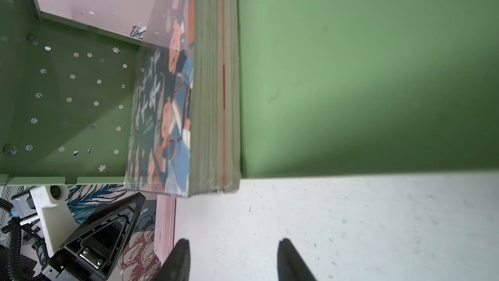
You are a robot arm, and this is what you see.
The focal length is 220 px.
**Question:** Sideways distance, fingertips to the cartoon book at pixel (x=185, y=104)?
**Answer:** About 0.8 in to the left.

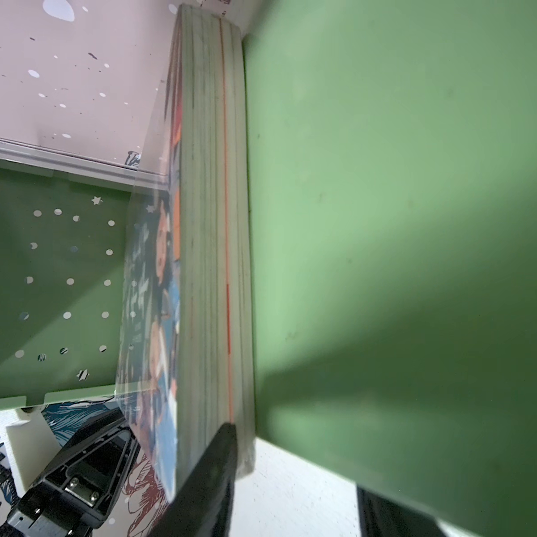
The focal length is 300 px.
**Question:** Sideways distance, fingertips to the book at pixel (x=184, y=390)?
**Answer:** About 1.3 in to the left.

